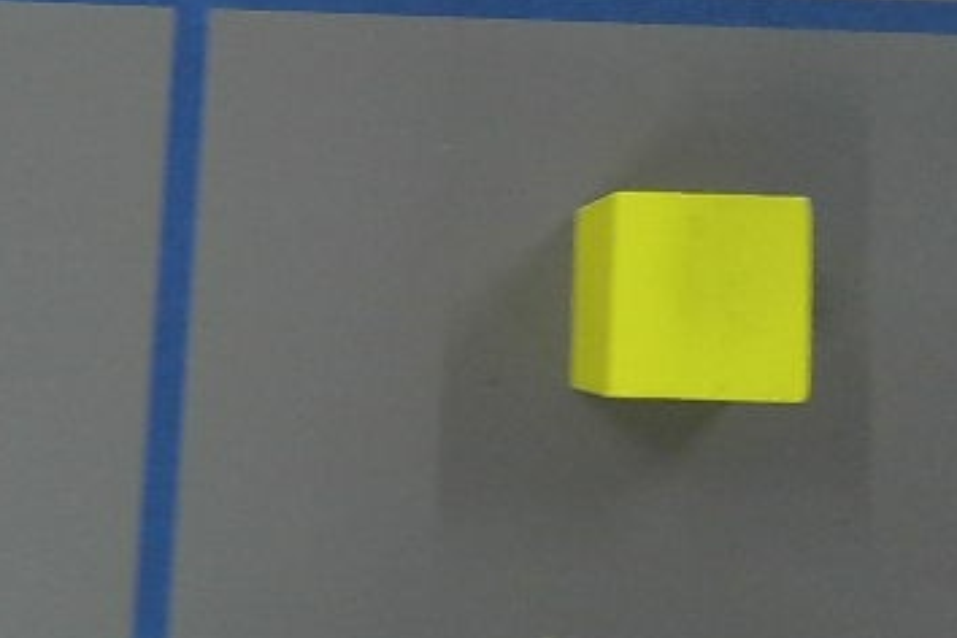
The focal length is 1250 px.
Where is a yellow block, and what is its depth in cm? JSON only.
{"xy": [690, 282], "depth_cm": 30.7}
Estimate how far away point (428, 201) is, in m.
0.36
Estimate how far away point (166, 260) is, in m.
0.35
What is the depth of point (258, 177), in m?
0.36
